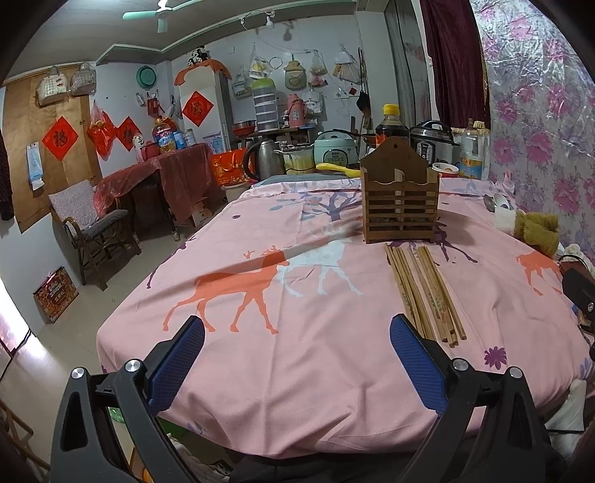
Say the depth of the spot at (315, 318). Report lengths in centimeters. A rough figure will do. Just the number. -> 28
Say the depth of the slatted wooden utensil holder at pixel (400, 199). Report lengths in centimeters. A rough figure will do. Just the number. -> 38
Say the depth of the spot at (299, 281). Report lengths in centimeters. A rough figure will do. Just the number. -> 35
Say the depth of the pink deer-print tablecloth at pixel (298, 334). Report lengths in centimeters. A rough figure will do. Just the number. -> 26
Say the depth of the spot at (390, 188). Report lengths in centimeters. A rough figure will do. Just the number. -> 37
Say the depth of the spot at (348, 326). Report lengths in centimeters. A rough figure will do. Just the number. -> 26
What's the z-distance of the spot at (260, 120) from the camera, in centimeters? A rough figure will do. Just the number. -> 205
